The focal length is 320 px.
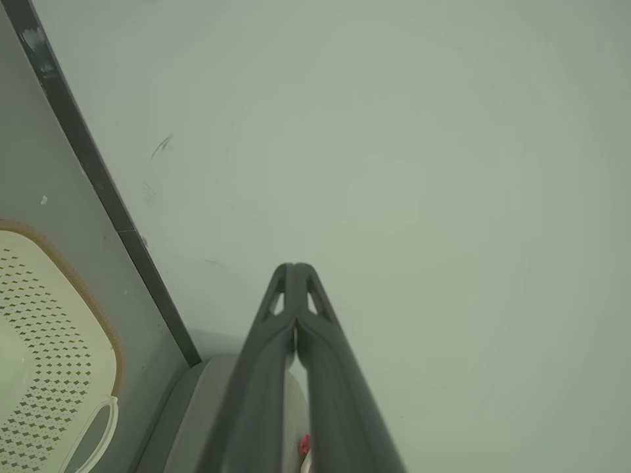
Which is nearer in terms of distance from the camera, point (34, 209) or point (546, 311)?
point (34, 209)

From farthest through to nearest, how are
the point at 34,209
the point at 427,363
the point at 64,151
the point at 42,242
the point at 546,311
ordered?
the point at 427,363
the point at 546,311
the point at 64,151
the point at 34,209
the point at 42,242

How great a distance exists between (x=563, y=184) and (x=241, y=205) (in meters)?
0.532

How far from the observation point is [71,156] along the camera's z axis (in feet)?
1.795

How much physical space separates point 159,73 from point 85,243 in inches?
13.13

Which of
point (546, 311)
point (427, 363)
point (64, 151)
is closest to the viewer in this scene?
point (64, 151)

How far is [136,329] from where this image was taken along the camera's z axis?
0.689 m

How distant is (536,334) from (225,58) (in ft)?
2.577

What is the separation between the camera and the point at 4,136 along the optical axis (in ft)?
1.412

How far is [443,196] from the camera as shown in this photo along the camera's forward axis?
0.548 m

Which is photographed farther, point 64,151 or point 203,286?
point 203,286

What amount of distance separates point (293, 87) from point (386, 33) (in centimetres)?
14.5

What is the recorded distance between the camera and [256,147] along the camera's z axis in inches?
20.98

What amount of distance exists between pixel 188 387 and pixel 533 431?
904mm

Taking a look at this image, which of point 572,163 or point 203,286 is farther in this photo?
point 203,286

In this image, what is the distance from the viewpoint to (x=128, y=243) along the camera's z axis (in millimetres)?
665

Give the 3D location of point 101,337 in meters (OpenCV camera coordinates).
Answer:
(-0.289, 0.137, 0.424)

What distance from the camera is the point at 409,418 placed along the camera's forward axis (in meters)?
0.915

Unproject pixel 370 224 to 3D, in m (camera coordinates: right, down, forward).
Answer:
(0.099, -0.022, 0.593)

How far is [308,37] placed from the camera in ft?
1.436

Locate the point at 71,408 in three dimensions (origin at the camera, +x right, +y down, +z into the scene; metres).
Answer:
(-0.321, 0.228, 0.407)

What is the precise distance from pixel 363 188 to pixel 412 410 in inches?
26.53

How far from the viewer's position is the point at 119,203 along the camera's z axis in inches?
24.25
